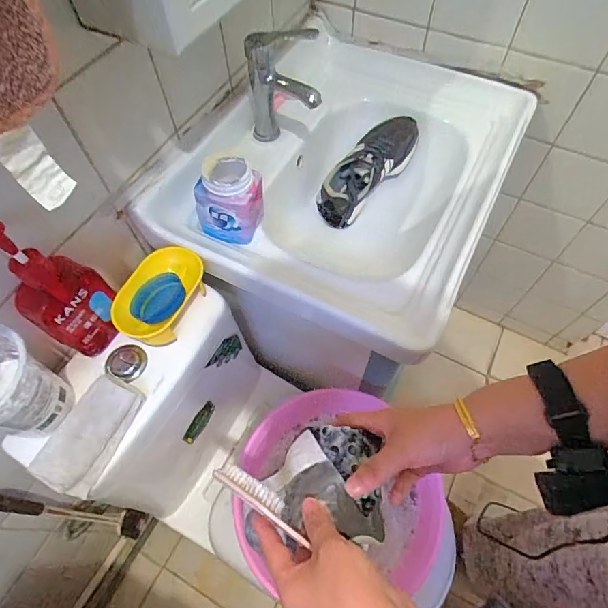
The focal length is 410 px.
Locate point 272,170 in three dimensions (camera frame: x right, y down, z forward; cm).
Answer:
(-6.4, -27.5, 84.2)

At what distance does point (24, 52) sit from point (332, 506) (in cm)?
40.1

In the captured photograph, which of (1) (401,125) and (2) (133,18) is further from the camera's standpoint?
(1) (401,125)

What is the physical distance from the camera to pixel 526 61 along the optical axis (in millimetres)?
756

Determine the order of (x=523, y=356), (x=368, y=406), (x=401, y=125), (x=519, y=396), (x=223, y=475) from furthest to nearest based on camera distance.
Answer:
(x=523, y=356)
(x=401, y=125)
(x=368, y=406)
(x=223, y=475)
(x=519, y=396)

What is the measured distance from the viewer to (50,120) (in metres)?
0.476

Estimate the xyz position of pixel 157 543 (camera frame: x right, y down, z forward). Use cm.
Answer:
(-40.7, 66.7, 114.1)

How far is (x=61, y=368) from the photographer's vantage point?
0.636m

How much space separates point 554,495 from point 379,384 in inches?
17.10

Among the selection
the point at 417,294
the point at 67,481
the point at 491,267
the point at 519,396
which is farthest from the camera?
the point at 491,267

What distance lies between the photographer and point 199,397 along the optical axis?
781 millimetres

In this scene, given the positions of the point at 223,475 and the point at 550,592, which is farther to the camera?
the point at 550,592

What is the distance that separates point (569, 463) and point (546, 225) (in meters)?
0.869

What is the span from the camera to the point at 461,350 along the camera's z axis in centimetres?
151.5

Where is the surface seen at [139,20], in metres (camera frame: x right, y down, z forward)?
(-0.167, -0.288, 0.417)

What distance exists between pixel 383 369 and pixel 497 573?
1.630 feet

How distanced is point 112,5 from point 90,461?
0.516 metres

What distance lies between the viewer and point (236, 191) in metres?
0.591

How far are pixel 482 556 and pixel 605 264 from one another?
769mm

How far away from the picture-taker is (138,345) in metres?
0.614

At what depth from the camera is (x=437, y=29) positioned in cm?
80.7

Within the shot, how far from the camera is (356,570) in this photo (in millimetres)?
297

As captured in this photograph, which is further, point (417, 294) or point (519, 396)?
point (417, 294)
